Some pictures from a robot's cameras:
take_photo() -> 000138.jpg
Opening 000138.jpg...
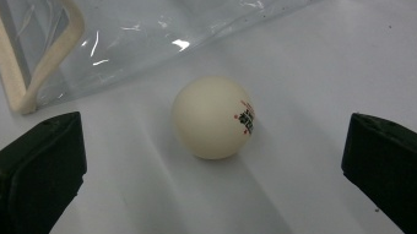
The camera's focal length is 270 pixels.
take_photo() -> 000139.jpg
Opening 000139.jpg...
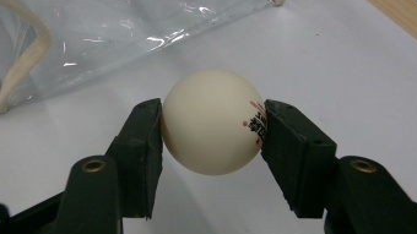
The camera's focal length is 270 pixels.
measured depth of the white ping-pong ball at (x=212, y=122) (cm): 7.6
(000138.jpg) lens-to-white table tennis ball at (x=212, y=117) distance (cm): 11.2
